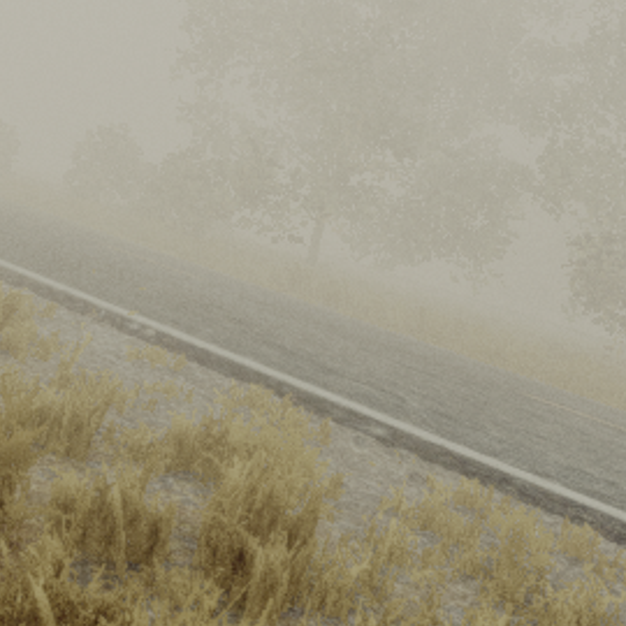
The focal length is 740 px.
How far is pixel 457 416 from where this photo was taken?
679cm

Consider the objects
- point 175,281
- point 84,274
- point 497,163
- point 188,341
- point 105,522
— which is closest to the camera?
point 105,522

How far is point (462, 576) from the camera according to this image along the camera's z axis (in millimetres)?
3853

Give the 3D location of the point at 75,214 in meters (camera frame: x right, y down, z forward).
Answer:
(-6.42, -2.84, 21.01)

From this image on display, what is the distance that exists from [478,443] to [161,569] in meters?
3.55

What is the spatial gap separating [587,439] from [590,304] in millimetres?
14420

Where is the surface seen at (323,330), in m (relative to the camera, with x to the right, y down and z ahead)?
(0.18, 0.16, 9.75)

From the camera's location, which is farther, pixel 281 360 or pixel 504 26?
pixel 504 26

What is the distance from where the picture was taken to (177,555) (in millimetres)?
3275

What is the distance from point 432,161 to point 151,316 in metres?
16.3

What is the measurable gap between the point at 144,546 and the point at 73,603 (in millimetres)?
720

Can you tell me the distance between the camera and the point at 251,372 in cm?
663

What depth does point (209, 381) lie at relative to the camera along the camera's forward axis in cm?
637

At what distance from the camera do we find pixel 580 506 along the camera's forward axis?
524 centimetres

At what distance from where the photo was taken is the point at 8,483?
283cm

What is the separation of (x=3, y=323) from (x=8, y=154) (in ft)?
90.4

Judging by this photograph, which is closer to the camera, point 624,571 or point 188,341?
point 624,571

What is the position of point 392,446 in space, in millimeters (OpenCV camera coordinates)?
(628, 946, 5809)

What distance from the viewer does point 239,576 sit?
10.1 feet

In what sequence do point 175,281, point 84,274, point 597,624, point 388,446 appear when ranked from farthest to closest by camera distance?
point 175,281, point 84,274, point 388,446, point 597,624

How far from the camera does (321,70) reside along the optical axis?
66.8ft

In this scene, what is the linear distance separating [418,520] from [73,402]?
75.4 inches
